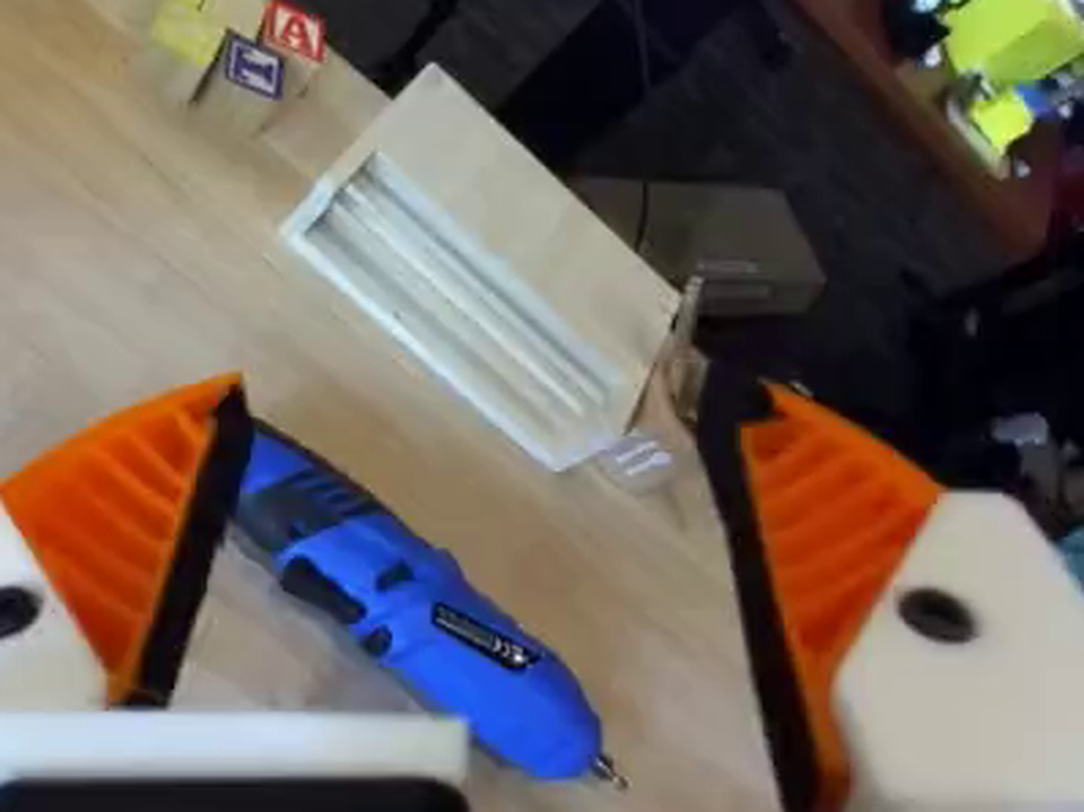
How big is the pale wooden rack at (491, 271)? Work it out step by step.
True size: about 18.5 cm
Edge pixels: (352, 146), (638, 406)
Size in pixels = sqrt((638 - 352)^2 + (406 - 146)^2) = 387 px
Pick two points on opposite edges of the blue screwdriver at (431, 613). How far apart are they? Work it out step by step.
True size: about 4.6 cm
Edge pixels: (387, 668), (463, 576)
Size in pixels = sqrt((463 - 387)^2 + (668 - 576)^2) = 119 px
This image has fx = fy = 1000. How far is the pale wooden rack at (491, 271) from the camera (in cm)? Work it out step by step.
Distance = focal length * true size / size in pixels = 1000 * 18.5 / 387 = 47.8 cm
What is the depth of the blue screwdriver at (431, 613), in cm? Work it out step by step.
Distance = focal length * true size / size in pixels = 1000 * 4.6 / 119 = 38.7 cm
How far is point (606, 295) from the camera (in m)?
0.508
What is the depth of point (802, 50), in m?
2.754
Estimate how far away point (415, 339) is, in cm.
48.7
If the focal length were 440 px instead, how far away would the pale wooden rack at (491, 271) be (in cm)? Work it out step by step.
Distance = focal length * true size / size in pixels = 440 * 18.5 / 387 = 21.0 cm
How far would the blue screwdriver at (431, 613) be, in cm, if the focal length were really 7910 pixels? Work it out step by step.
Distance = focal length * true size / size in pixels = 7910 * 4.6 / 119 = 305.8 cm
